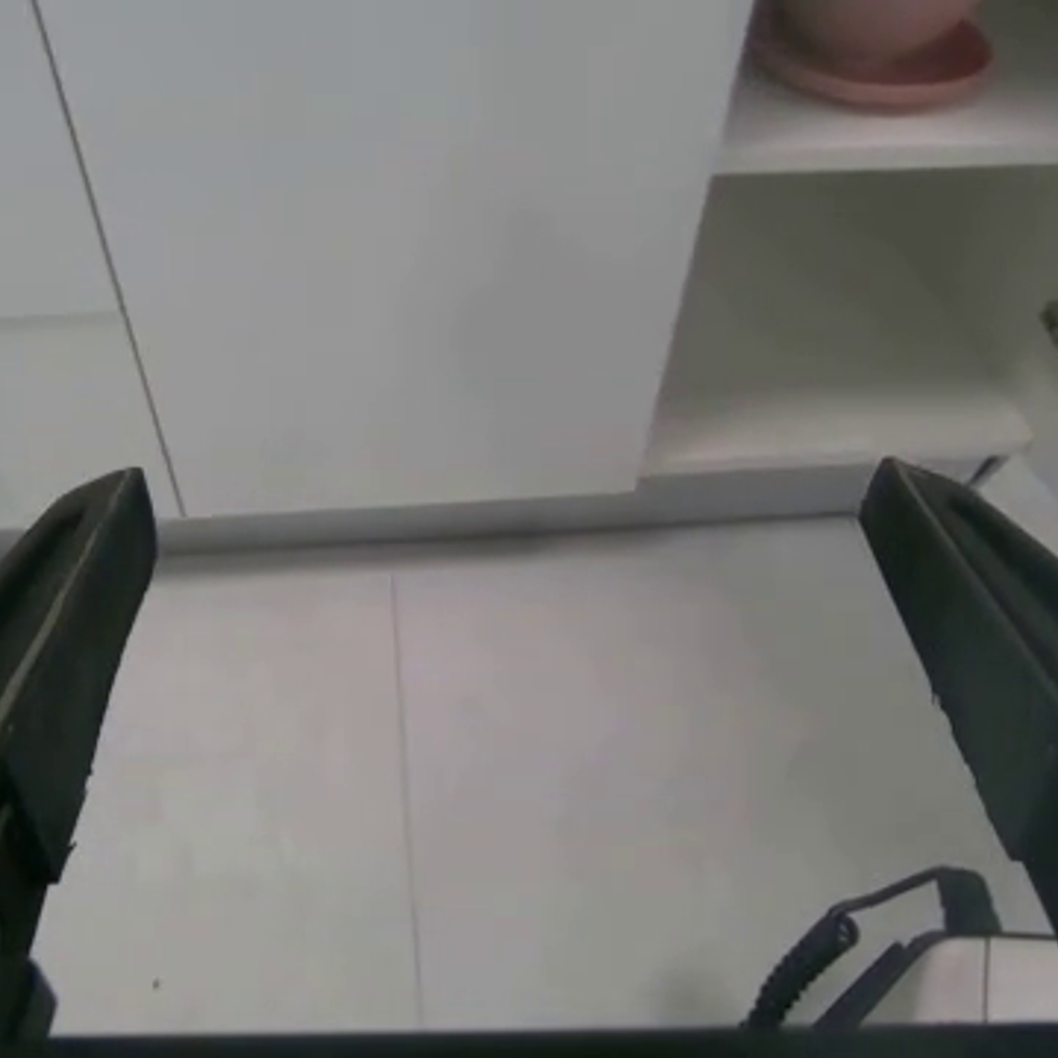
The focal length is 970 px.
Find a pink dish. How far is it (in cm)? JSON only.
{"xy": [927, 77], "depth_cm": 66.2}
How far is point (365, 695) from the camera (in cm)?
83.3
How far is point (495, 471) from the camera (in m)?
0.81
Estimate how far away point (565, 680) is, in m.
0.85
